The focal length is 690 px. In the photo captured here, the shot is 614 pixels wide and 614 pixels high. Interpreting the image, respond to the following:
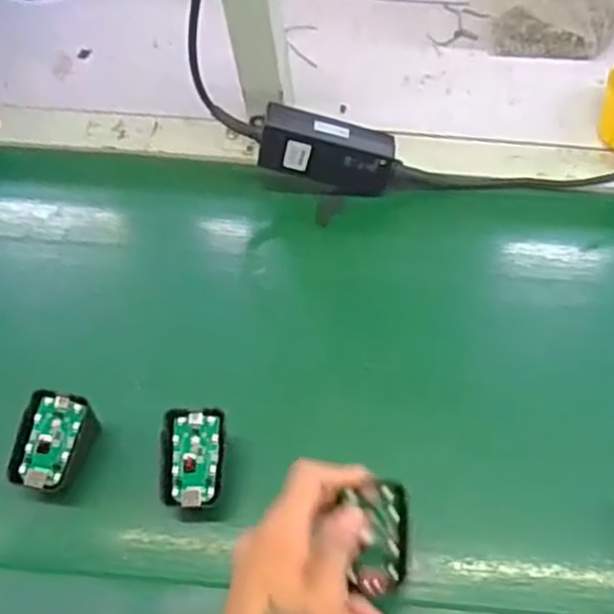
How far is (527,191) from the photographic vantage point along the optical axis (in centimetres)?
66.9

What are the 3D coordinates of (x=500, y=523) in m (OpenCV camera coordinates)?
(0.207, 0.230, 0.680)

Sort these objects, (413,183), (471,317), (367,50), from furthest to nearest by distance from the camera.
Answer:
(367,50) > (471,317) > (413,183)

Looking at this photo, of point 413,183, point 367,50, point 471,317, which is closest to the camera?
point 413,183

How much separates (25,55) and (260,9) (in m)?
0.34

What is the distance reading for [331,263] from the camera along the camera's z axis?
27.96 inches

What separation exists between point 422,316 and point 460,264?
2.63 inches

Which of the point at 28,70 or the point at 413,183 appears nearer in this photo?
the point at 413,183

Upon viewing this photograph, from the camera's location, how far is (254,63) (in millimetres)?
626

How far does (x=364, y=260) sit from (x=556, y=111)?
9.89 inches

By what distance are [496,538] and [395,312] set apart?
0.26 metres

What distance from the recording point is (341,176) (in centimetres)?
64.0

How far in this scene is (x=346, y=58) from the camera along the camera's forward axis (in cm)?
78.7

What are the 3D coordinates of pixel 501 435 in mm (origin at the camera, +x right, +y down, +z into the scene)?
(210, 137, 697)

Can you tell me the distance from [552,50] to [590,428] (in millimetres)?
414

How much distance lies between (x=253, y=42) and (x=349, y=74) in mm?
184

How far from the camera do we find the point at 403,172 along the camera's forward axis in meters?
0.64

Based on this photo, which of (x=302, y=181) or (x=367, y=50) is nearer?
(x=302, y=181)

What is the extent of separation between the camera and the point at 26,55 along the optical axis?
0.81 metres

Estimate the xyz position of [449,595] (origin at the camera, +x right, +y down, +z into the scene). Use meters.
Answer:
(0.097, 0.196, 0.434)

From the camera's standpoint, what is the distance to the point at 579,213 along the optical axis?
667mm

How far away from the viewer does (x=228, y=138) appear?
0.72 metres

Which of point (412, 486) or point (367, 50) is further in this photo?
point (367, 50)
